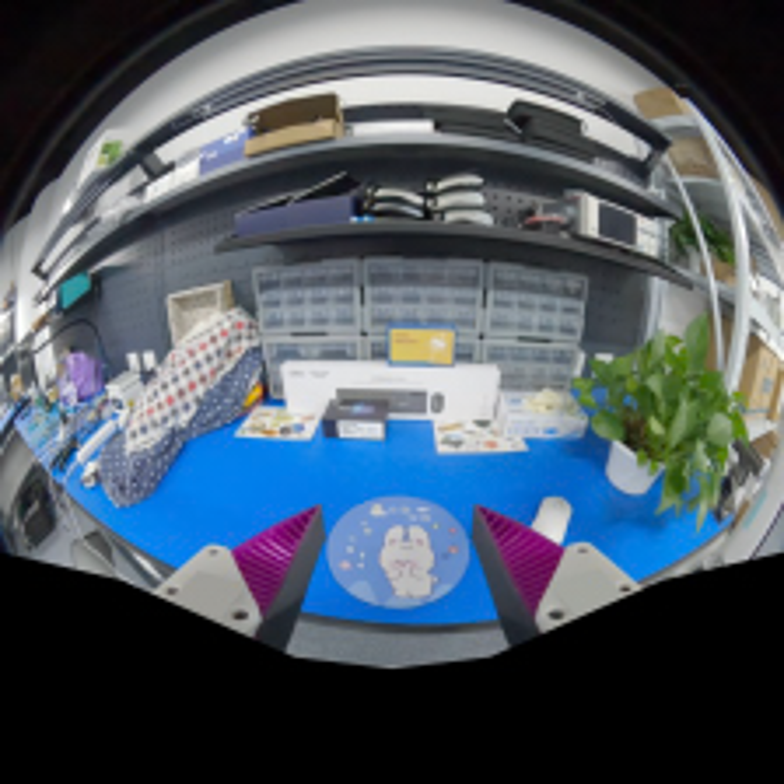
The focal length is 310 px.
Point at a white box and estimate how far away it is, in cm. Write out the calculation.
Position in the image: (309, 386)
Opposite edges: (284, 387), (494, 393)
Apparent span = sqrt((494 - 284)^2 + (393 - 387)^2) = 210 px
Actual span ≈ 52.1 cm
Depth = focal length * actual span / apparent span = 310 * 52.1 / 210 = 76.9 cm
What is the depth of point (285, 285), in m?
0.70
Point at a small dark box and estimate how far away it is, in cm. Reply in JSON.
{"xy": [341, 418], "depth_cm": 66.8}
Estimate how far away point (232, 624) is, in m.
0.06
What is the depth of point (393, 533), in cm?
43.9
